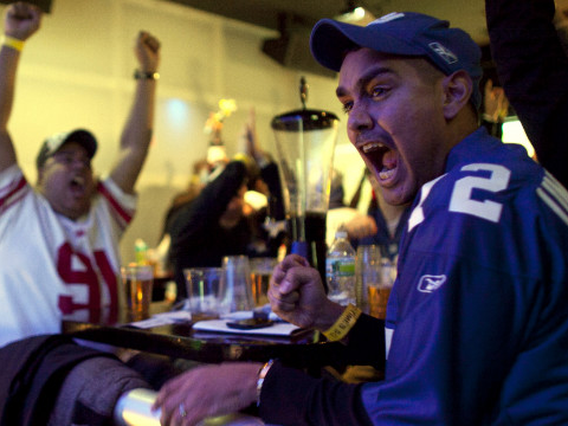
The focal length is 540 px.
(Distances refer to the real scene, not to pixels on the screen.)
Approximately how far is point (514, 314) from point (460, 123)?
16.0 inches

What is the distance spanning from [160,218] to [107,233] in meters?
3.48

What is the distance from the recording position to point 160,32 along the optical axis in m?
5.66

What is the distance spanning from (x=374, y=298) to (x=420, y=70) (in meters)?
0.67

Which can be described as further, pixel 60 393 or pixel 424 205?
pixel 60 393

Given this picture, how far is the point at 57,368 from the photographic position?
1.29 meters

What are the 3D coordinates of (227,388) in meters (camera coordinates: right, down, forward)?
(-0.09, 0.28, 0.86)

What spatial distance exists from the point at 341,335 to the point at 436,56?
0.57 metres

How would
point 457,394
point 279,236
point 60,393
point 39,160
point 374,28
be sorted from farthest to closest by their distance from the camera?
point 39,160
point 279,236
point 60,393
point 374,28
point 457,394

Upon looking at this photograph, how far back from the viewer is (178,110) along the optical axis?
586 centimetres

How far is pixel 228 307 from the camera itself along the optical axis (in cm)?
162

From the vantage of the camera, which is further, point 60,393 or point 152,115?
point 152,115

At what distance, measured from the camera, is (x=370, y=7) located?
1.79 meters

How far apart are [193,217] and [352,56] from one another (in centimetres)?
174

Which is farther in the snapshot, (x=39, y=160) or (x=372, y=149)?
(x=39, y=160)

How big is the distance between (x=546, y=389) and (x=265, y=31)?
519 cm

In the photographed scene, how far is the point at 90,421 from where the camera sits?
3.98ft

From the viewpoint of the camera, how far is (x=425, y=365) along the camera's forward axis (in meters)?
0.66

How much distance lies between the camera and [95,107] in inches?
205

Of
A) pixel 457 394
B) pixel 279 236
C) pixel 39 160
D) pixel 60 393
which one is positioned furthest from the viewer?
pixel 39 160

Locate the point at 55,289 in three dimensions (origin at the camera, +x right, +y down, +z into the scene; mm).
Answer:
(-843, 281, 1974)

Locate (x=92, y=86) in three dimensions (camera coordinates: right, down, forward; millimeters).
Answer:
(-1845, -1217, 5183)

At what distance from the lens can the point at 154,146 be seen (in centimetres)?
567
